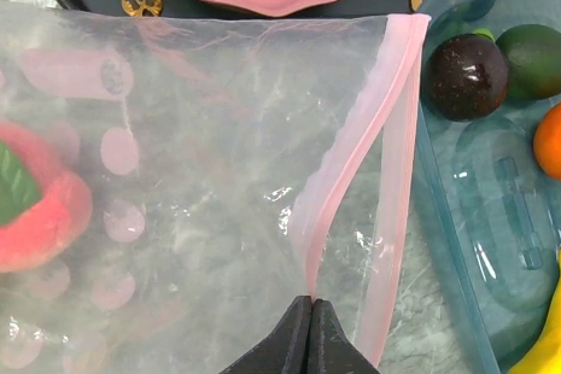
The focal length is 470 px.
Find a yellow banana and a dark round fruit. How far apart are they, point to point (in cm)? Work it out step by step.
Yellow banana: pixel (548, 366), depth: about 37.3 cm
Dark round fruit: pixel (465, 71), depth: about 34.5 cm
Difference across the image: about 23.5 cm
Depth difference = 37.3 - 34.5 = 2.8 cm
Straight-line distance = sqrt(difference across the image^2 + depth difference^2) = sqrt(23.5^2 + 2.8^2) = 23.7 cm
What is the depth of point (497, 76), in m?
0.35
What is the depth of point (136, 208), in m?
0.31
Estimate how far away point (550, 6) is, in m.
0.39
